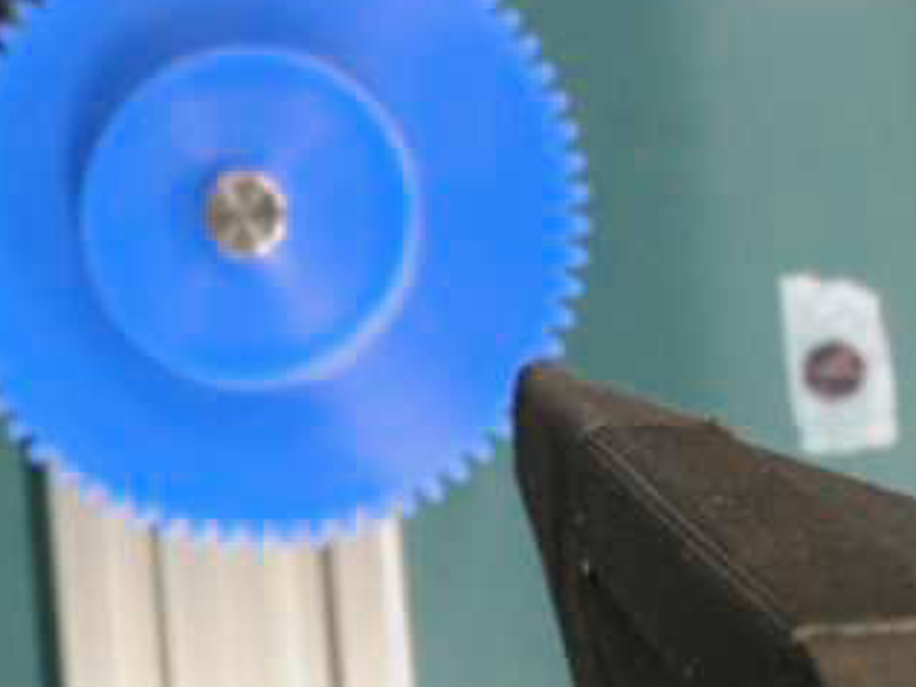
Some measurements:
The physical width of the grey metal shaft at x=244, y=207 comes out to 0.012 m.
